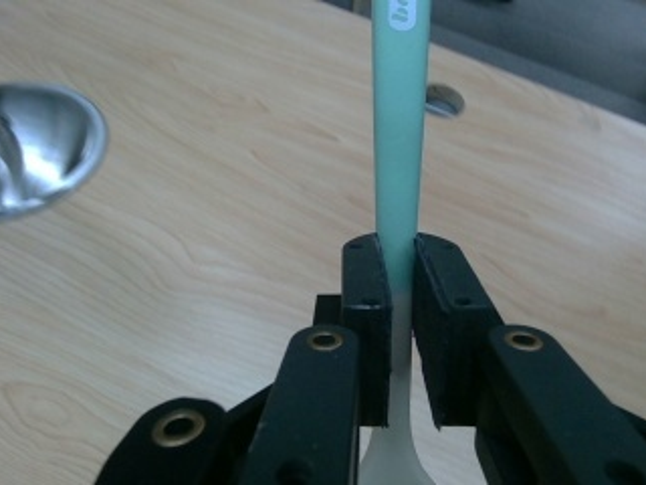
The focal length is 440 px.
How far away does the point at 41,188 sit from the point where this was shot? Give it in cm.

33.8 cm

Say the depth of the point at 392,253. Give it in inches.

3.8 in

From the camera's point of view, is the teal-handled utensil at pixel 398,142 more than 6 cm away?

Yes

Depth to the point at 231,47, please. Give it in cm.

44.6 cm

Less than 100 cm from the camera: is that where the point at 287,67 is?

Yes

